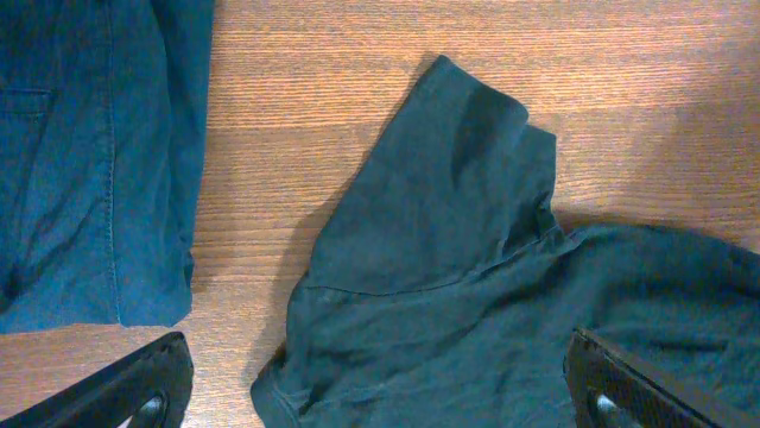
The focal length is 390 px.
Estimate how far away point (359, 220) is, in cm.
26.3
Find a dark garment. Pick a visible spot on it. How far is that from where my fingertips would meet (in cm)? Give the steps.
Where the fingertips would meet: pixel (377, 351), depth ≈ 9.5 cm
Dark garment: pixel (449, 287), depth ≈ 26.9 cm
Forward = object depth - fingertip depth = 26.9 - 9.5 = 17.4 cm
Right of the fingertips ≈ 4.8 cm
Down from the fingertips ≈ 1.6 cm
Straight-line distance = sqrt(forward^2 + right^2 + down^2) = sqrt(17.4^2 + 4.8^2 + 1.6^2) = 18.1 cm
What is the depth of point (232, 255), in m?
0.259
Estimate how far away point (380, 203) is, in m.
0.265
